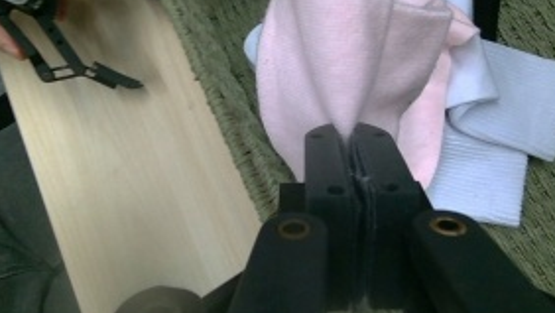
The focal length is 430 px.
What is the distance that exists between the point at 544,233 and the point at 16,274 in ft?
1.610

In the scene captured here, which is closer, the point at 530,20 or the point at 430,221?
the point at 430,221

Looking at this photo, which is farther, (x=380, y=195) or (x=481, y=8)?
(x=481, y=8)

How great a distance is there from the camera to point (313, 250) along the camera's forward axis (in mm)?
66

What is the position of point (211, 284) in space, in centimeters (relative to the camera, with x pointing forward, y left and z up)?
(33.1, 4.9, -9.6)

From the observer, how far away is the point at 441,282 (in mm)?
61

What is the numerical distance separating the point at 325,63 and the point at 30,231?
47.6 cm

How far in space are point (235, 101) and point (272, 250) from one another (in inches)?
7.94

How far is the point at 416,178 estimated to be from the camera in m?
0.276

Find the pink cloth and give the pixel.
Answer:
(353,46)

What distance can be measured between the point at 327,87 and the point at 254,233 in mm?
233

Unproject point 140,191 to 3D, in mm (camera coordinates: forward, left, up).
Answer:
(354, 109, -28)

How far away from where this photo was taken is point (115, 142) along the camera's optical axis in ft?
1.197

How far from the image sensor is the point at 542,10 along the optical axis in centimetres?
28.7

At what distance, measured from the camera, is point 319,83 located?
0.110 m

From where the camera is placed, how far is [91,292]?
1.161 ft

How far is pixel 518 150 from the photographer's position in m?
0.272

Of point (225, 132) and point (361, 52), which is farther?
point (225, 132)
